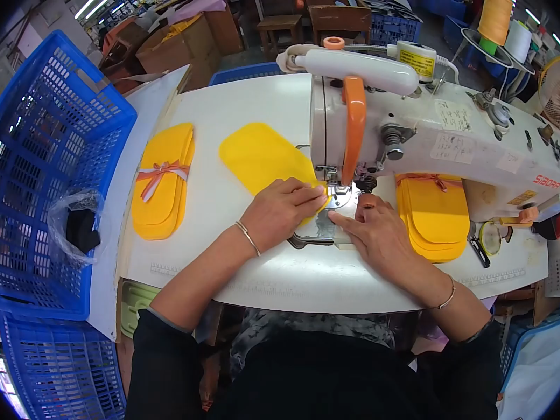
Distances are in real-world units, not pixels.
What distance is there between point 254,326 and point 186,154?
432mm

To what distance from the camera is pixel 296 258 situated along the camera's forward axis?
32.7cm

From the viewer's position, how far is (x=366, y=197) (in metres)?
0.210

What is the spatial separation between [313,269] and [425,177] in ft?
0.769

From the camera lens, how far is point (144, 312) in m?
0.267

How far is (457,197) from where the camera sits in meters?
0.267

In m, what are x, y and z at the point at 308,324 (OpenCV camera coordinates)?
(0.069, 0.272, 0.457)

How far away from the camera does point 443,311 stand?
0.213 meters

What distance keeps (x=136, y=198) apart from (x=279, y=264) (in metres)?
0.327

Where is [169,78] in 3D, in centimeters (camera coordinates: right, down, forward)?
(-38.7, -46.4, 58.0)

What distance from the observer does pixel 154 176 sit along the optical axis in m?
0.390

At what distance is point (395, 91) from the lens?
106 millimetres

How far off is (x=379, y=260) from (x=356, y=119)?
20.7cm

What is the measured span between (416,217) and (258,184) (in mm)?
265

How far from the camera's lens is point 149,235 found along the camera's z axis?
0.377 meters

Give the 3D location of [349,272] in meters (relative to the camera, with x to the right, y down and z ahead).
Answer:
(0.105, 0.094, 0.304)

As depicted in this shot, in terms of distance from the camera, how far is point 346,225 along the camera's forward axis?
30.0 cm
